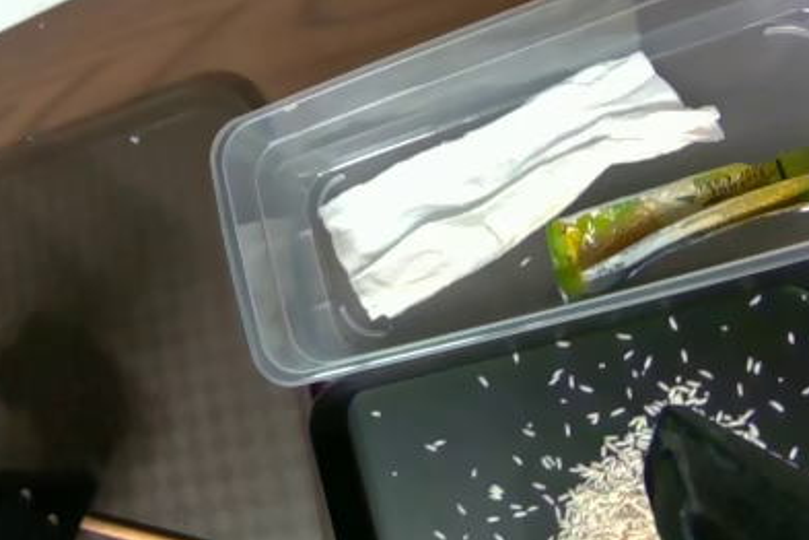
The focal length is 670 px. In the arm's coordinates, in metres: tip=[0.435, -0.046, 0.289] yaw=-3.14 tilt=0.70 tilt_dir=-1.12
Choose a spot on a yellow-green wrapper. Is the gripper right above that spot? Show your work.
Yellow-green wrapper: pixel (686, 211)
Spot straight below the gripper: (496, 377)
Gap right in the picture ≈ 0.096 m
Gap up in the picture ≈ 0.082 m
Picture right, in the arm's axes = (cos(yaw), sin(yaw)) = (cos(-3.14), sin(-3.14)) = (-1.000, -0.002)
Picture up, in the arm's axes = (-sin(yaw), cos(yaw)) = (0.002, -1.000)
Move = gap right × picture right + gap up × picture up = 0.096 × (-1.000, -0.002) + 0.082 × (0.002, -1.000) = (-0.096, -0.082) m
Target = tip + move = (0.435, -0.046) + (-0.096, -0.082) = (0.339, -0.128) m
Distance to move = √((-0.096)² + (-0.082)²) = 0.126 m
Lined up (within 0.02 m)? 0.126 ≥ 0.02, so no
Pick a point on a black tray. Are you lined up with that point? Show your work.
Black tray: pixel (439, 448)
Spot straight below the gripper: (496, 377)
Gap right in the picture ≈ -0.032 m
Gap up in the picture ≈ -0.039 m
Picture right, in the arm's axes = (cos(yaw), sin(yaw)) = (cos(-3.14), sin(-3.14)) = (-1.000, -0.002)
Picture up, in the arm's axes = (-sin(yaw), cos(yaw)) = (0.002, -1.000)
Move = gap right × picture right + gap up × picture up = -0.032 × (-1.000, -0.002) + (-0.039) × (0.002, -1.000) = (0.032, 0.039) m
Target = tip + move = (0.435, -0.046) + (0.032, 0.039) = (0.467, -0.007) m
Distance to move = √(0.032² + 0.039²) = 0.050 m
Lined up (within 0.02 m)? 0.050 ≥ 0.02, so no
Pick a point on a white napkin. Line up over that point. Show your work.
White napkin: pixel (501, 178)
Spot straight below the gripper: (496, 377)
Gap right in the picture ≈ 0.009 m
Gap up in the picture ≈ 0.108 m
Picture right, in the arm's axes = (cos(yaw), sin(yaw)) = (cos(-3.14), sin(-3.14)) = (-1.000, -0.002)
Picture up, in the arm's axes = (-sin(yaw), cos(yaw)) = (0.002, -1.000)
Move = gap right × picture right + gap up × picture up = 0.009 × (-1.000, -0.002) + 0.108 × (0.002, -1.000) = (-0.009, -0.108) m
Target = tip + move = (0.435, -0.046) + (-0.009, -0.108) = (0.426, -0.154) m
Distance to move = √((-0.009)² + (-0.108)²) = 0.108 m
Lined up before the move (within 0.02 m)? 0.108 ≥ 0.02, so no
